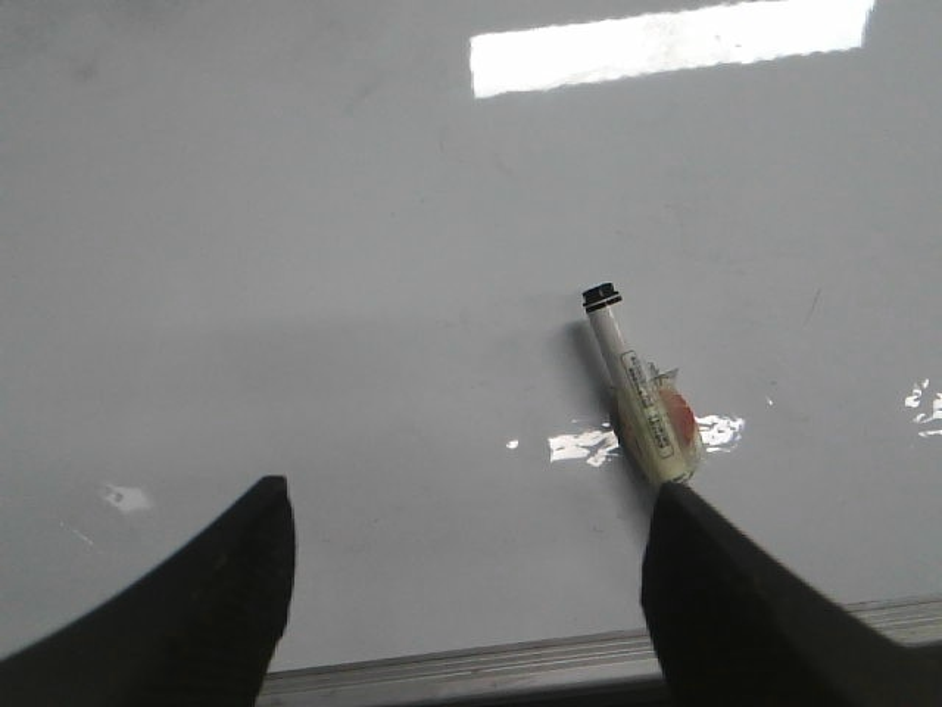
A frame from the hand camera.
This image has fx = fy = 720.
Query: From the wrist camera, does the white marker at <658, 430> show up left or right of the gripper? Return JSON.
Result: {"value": "right"}
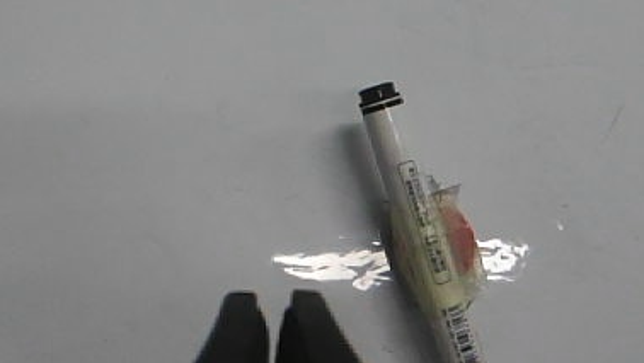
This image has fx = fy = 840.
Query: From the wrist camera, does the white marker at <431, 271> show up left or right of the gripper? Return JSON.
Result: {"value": "right"}
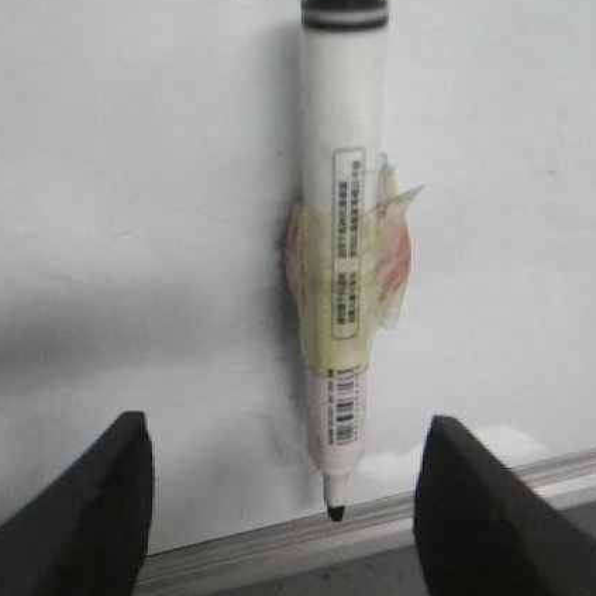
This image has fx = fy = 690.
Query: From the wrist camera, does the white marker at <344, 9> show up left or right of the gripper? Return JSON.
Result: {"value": "right"}
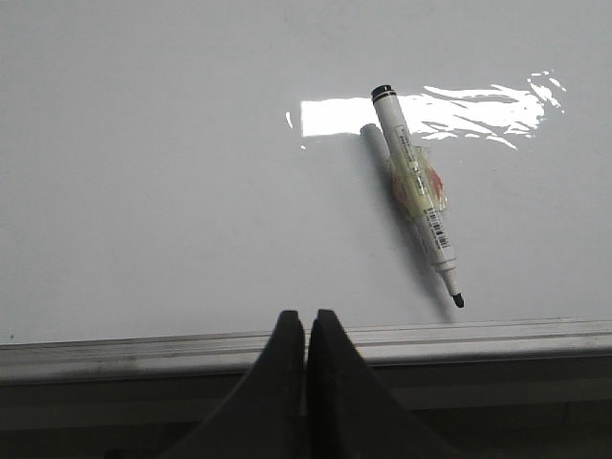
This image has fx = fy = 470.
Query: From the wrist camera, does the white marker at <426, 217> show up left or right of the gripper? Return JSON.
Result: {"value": "right"}
